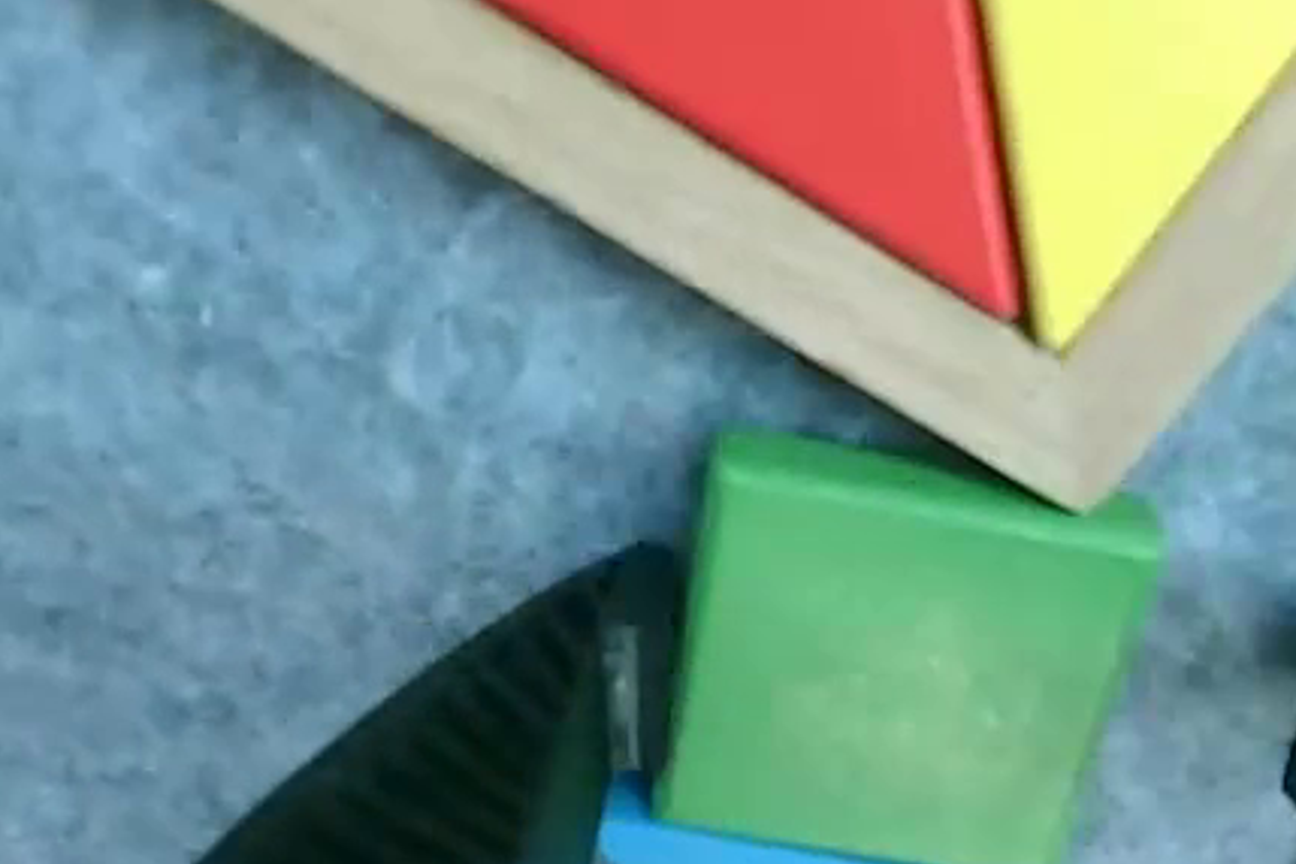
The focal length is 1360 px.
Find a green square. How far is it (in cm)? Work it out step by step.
Position in the image: (907, 651)
Endpoints: (689, 623), (1114, 698)
Span in pixels = √((1114 - 689)² + (698 - 623)²) = 432 px
Actual span ≈ 3.4 cm
Depth = focal length · actual span / span in pixels = 1360 · 3.4 / 432 = 10.7 cm
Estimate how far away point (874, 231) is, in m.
0.09
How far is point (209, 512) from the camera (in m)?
0.11
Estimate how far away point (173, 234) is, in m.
0.10
